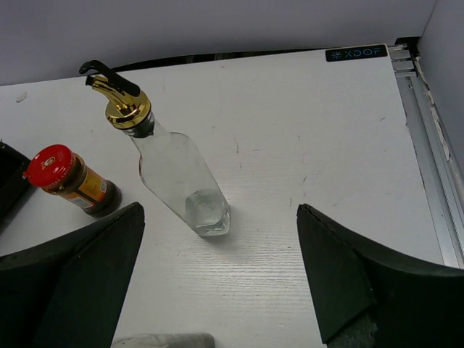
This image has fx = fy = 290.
Let's figure out how wide the red-lidded jar @ (56,170) is. -> 5.7 centimeters
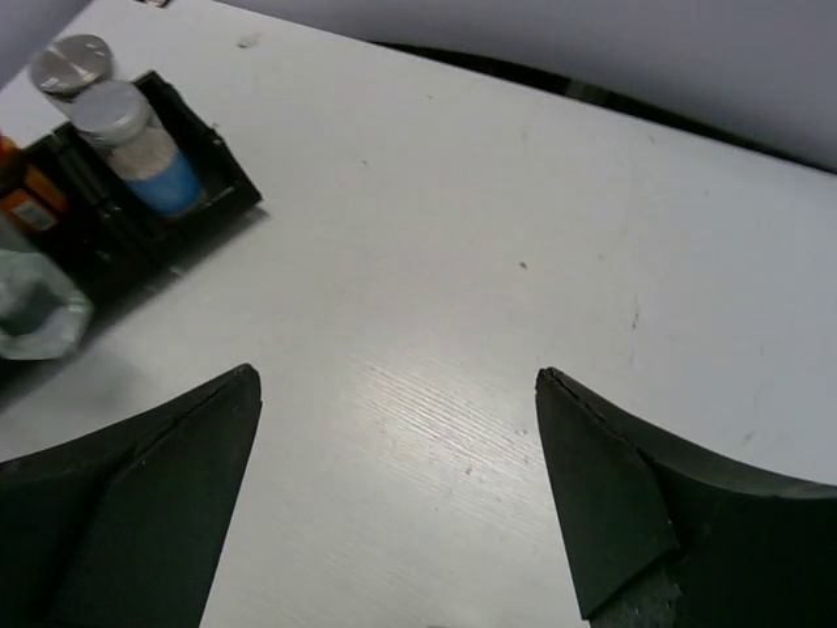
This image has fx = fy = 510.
Let's figure out how wide the jar @ (114,118) is. -> 5.8 centimeters
